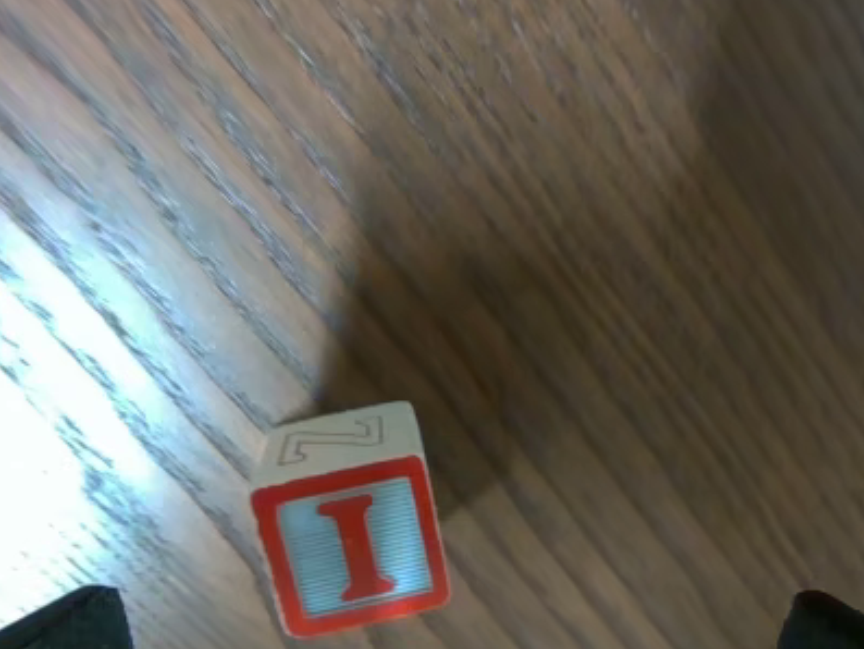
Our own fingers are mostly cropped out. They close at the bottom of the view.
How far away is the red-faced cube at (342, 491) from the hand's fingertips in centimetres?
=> 3.2 cm
